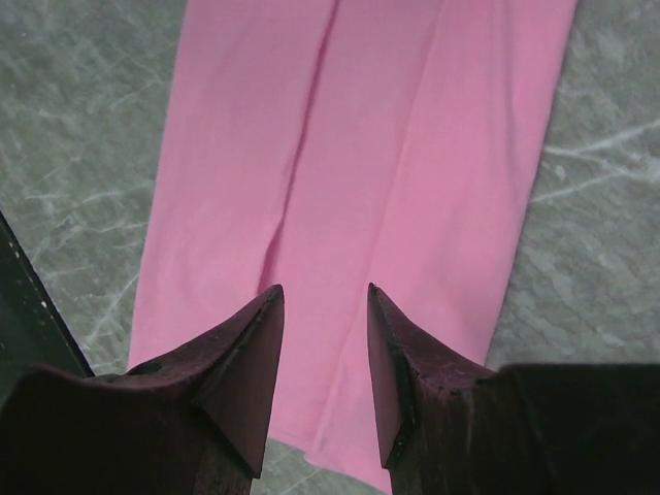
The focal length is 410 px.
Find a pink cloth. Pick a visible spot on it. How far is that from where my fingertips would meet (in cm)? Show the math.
Where the fingertips would meet: at (323, 295), depth ≈ 14.9 cm
Pink cloth: at (352, 144), depth ≈ 27.3 cm
Ahead = object depth - fingertip depth = 27.3 - 14.9 = 12.4 cm
Right of the fingertips ≈ 1.5 cm
Down from the fingertips ≈ -8.6 cm
Distance = √(ahead² + right² + down²) = √(12.4² + 1.5² + (-8.6)²) = 15.2 cm
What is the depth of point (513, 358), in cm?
25.9
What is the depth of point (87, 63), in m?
0.330
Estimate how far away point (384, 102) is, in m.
0.266
